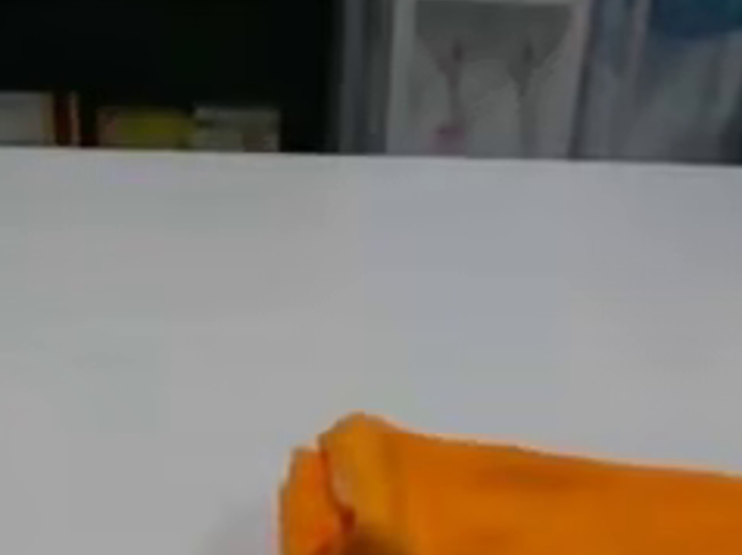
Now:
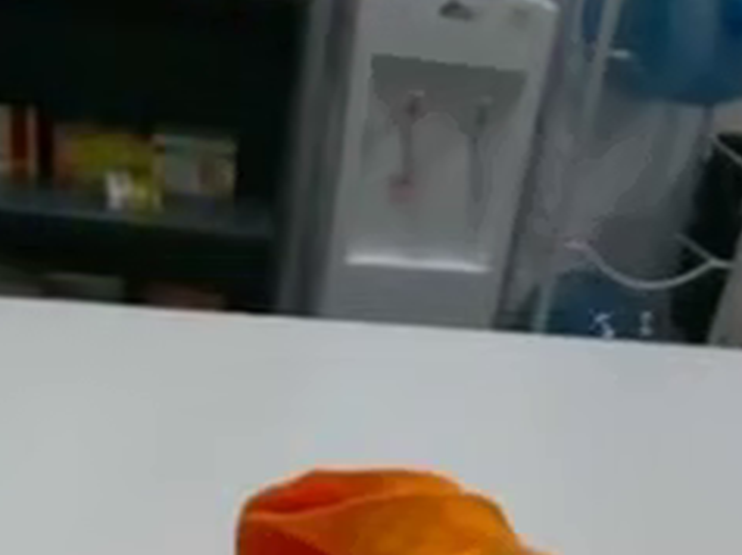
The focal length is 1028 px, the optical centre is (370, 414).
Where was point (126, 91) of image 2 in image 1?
[165, 70]
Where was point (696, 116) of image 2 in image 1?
out of view
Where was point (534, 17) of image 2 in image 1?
out of view
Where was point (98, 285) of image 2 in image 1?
hidden
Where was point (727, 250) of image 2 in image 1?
out of view
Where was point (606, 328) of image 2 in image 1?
hidden
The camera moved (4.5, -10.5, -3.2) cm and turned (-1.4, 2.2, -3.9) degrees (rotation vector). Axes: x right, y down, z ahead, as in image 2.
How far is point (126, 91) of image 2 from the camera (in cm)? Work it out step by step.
Same point in image 1: (165, 70)
Lens distortion: small
With the camera's turn undone = (165, 70) rotated by (1.4, -2.2, 3.9) degrees = (147, 24)
Shift in y = 24 - 91 = -67 px
Pixels from centre = 24 - 414 = -390 px
Depth = (focal length × move down - pixels from centre × move ahead) / shift = (1028 × (-10.5) - (-390) × (-3.2)) / (-67) = (-10794 - 1248) / (-67) = -12042 / (-67) = 179.7 cm
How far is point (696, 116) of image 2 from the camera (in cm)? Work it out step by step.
Same point in image 1: out of view, so can't triangulate
Estimated depth ≈ 199.3 cm
